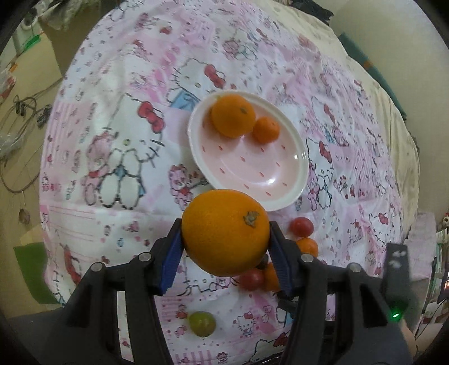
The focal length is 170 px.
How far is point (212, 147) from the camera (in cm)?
23.3
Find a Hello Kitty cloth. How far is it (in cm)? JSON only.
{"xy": [117, 117], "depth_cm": 16.7}
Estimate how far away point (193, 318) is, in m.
0.139
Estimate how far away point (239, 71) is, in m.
0.289
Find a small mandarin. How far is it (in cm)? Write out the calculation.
Position in the image: (265, 129)
Opposite edges: (260, 144), (272, 118)
Apparent span = sqrt((272 - 260)**2 + (144 - 118)**2) = 29 px
True span ~ 4.4 cm
Distance = focal length * true span / apparent span = 170 * 4.4 / 29 = 25.8 cm
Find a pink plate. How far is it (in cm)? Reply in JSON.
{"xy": [252, 171], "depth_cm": 25.0}
